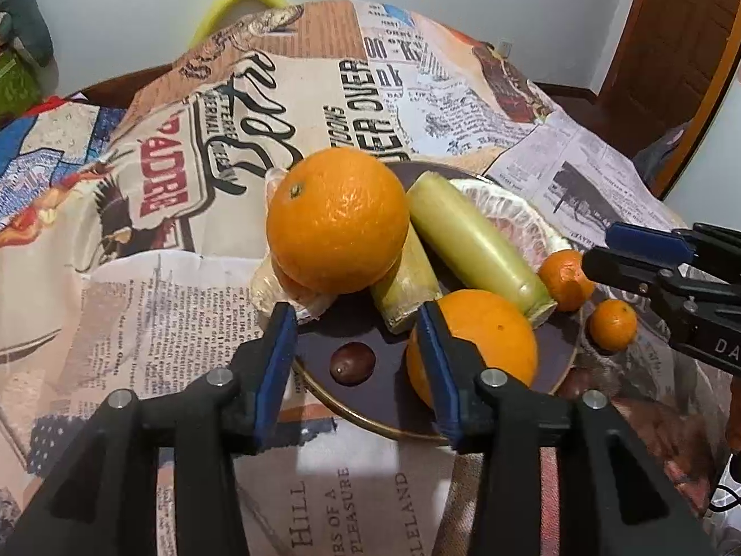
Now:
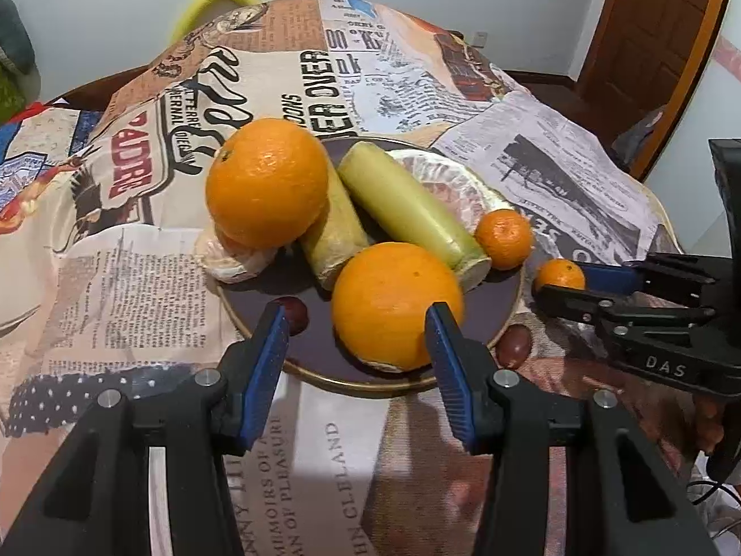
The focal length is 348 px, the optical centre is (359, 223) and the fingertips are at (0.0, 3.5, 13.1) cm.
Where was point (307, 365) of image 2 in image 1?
[375, 417]
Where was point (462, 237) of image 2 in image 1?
[532, 281]
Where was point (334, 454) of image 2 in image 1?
[403, 504]
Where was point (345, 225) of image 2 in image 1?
[418, 269]
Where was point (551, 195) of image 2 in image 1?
[599, 229]
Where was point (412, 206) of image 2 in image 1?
[482, 246]
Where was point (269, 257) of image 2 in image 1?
[333, 298]
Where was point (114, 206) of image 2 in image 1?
[147, 227]
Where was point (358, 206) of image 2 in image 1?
[424, 243]
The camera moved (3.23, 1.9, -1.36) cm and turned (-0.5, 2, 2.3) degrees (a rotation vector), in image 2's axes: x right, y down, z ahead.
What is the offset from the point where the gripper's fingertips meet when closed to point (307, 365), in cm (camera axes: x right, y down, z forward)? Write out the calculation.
Same point in image 1: (375, 417)
Lens distortion: too large to triangulate
Estimated depth ≈ 15.3 cm
Right of the camera ≈ -2.4 cm
Down from the camera ≈ 6.7 cm
Offset = (right, down, depth) − fingertips = (-2.4, 6.7, 15.3) − (0.0, 3.5, 13.1) = (-2.4, 3.2, 2.2) cm
If I closed now, would that point be between the fingertips? no
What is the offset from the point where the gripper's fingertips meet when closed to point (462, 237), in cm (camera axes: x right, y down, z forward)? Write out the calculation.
Same point in image 1: (532, 281)
Lens distortion: too large to triangulate
Estimated depth ≈ 18.8 cm
Right of the camera = (x − centre x) × depth / focal length = (462 − 359) × 18.8 / 348 = 5.6 cm
Down from the camera = (y − centre y) × depth / focal length = (237 − 223) × 18.8 / 348 = 0.8 cm
Offset = (right, down, depth) − fingertips = (5.6, 0.8, 18.8) − (0.0, 3.5, 13.1) = (5.6, -2.7, 5.7) cm
If I closed now, would that point be between the fingertips? no
